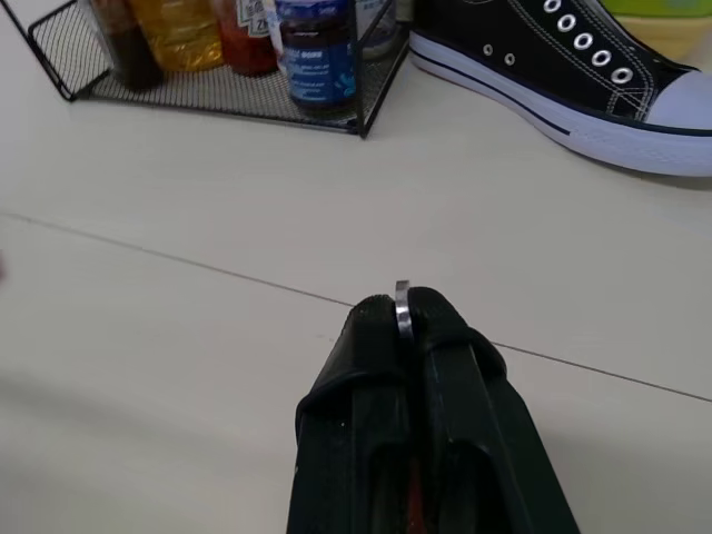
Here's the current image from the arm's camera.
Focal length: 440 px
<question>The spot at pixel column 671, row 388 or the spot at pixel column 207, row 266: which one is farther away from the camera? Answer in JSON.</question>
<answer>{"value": "spot at pixel column 207, row 266"}</answer>
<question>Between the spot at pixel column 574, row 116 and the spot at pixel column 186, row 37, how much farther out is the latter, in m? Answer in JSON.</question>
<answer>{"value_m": 0.101}</answer>
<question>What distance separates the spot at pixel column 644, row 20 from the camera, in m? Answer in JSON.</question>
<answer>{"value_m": 0.327}</answer>
